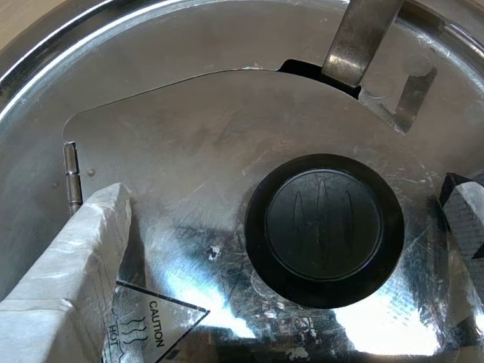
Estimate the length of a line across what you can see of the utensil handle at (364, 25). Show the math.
Real size: about 1.4 cm
Edge pixels: (343, 16), (384, 35)
Apparent size = sqrt((384 - 343)^2 + (35 - 16)^2) = 45 px
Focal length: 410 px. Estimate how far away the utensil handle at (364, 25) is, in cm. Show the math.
Depth = focal length * real size / apparent size = 410 * 1.4 / 45 = 12.8 cm
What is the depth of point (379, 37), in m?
0.132
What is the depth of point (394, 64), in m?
0.145
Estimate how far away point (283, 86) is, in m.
0.141
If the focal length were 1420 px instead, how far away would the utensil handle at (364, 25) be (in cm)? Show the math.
Depth = focal length * real size / apparent size = 1420 * 1.4 / 45 = 44.2 cm
